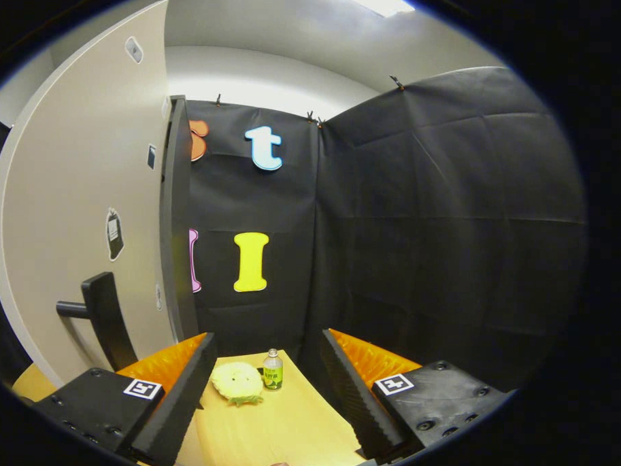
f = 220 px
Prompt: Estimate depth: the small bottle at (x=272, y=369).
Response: 52.1 cm from the camera.

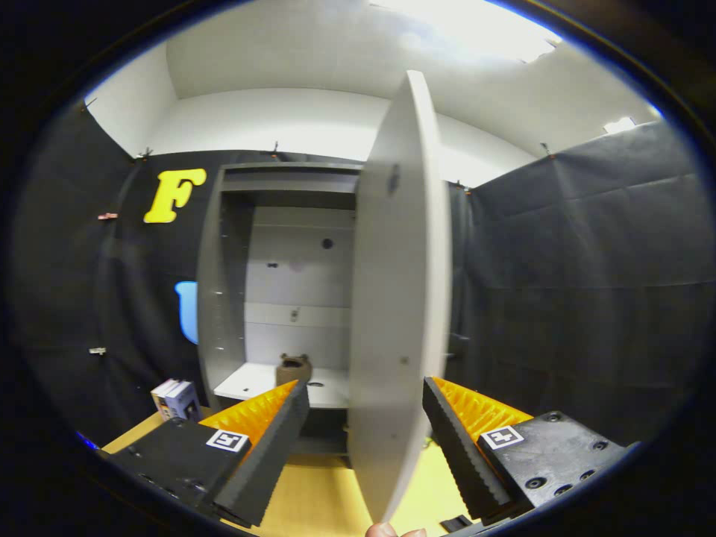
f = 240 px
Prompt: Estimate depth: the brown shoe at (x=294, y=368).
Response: 56.6 cm from the camera.

